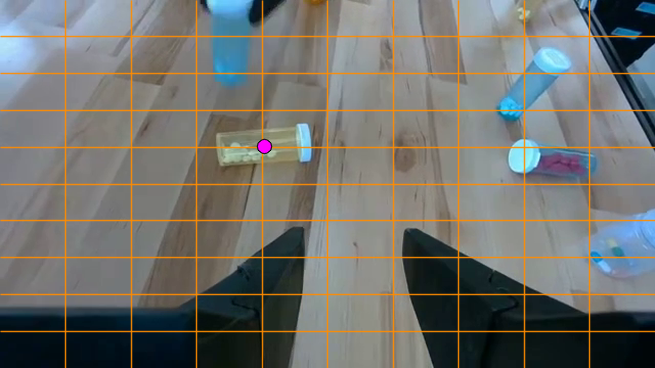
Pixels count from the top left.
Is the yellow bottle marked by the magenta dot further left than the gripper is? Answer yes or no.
Yes
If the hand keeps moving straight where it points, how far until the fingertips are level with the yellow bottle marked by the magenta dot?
5.5 inches
